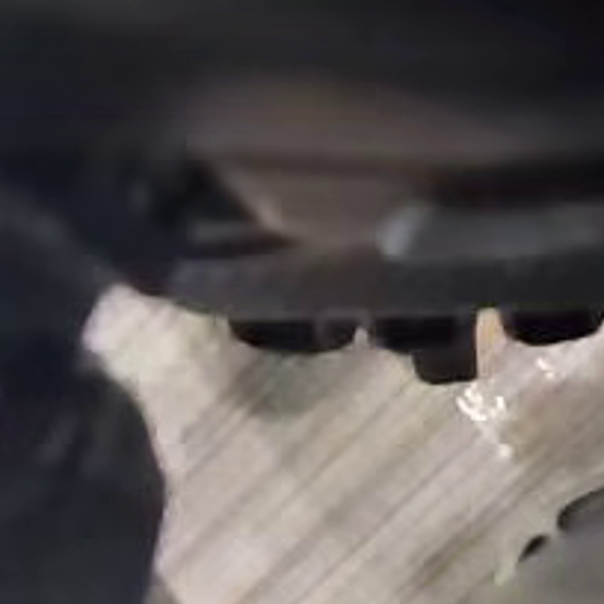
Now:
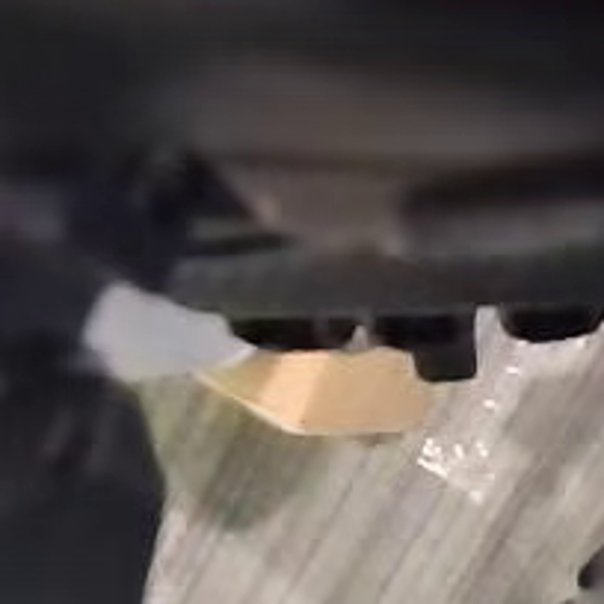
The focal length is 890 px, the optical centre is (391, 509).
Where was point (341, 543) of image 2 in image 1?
[361, 460]
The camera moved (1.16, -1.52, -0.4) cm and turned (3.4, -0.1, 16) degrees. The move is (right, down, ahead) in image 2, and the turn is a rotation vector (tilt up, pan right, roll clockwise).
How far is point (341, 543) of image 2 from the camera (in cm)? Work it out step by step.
In image 1: (361, 460)
Lens distortion: small
Without the rotation = (361, 460) rotated by (-3.4, 0.1, -16) degrees = (358, 522)
Disparity in y = 522 - 543 = -21 px
Pixels from centre = 522 - 509 = 13 px
Depth = (focal length × move down - pixels from centre × move ahead) / disparity = (890 × (-1.52) - 13 × (-0.4)) / (-21) = (-1352.8 - (-5.2)) / (-21) = -1347.6 / (-21) = 64.2 cm
